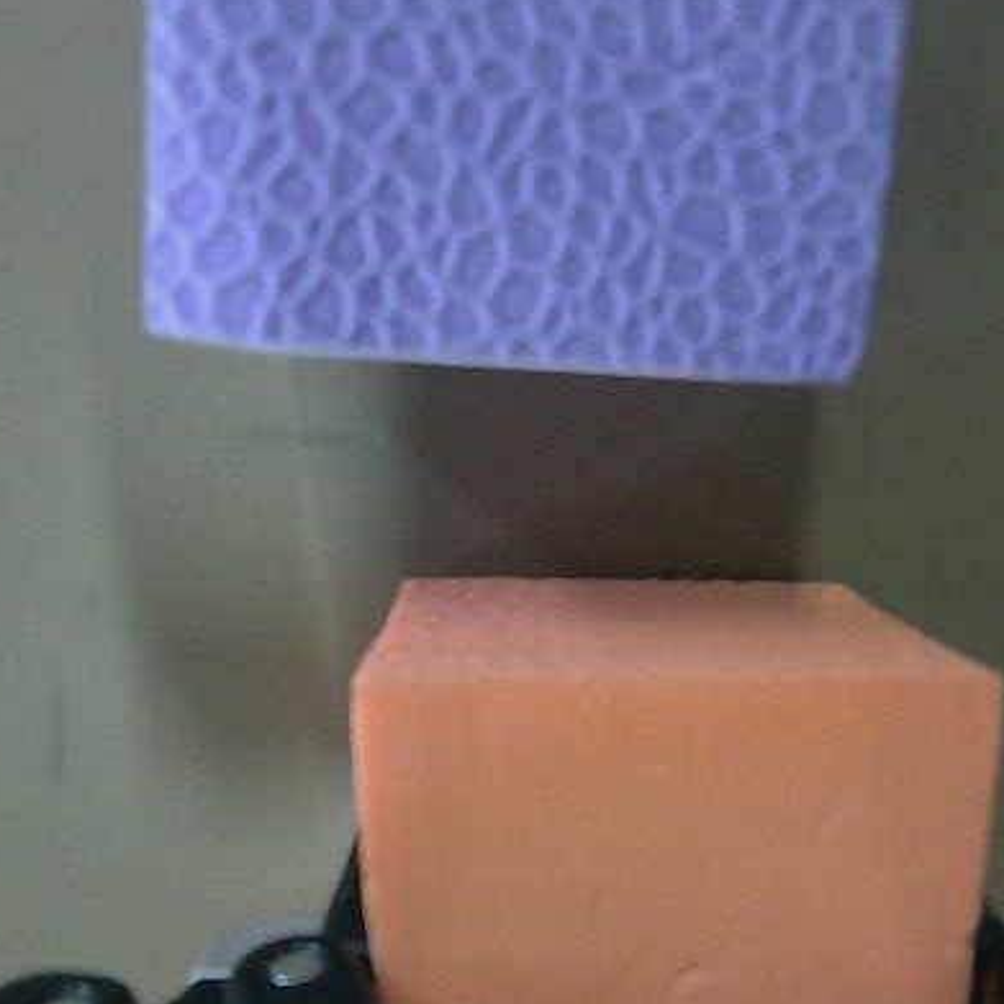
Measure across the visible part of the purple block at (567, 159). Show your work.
Real size: about 5.9 cm
Edge pixels: (148, 154), (890, 163)
Apparent size = sqrt((890 - 148)^2 + (163 - 154)^2) = 742 px
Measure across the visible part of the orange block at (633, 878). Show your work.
Real size: about 5.6 cm
Edge pixels: (365, 878), (982, 878)
Apparent size = 982 - 365 = 617 px
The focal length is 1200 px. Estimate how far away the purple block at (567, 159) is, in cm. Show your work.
Depth = focal length * real size / apparent size = 1200 * 5.9 / 742 = 9.5 cm
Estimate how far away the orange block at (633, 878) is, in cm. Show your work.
Depth = focal length * real size / apparent size = 1200 * 5.6 / 617 = 10.9 cm
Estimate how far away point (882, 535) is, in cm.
16.9
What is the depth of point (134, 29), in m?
0.152
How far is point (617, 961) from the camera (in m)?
0.108
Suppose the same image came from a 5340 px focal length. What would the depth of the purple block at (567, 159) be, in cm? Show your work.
Depth = focal length * real size / apparent size = 5340 * 5.9 / 742 = 42.5 cm
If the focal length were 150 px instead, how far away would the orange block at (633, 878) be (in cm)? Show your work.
Depth = focal length * real size / apparent size = 150 * 5.6 / 617 = 1.4 cm
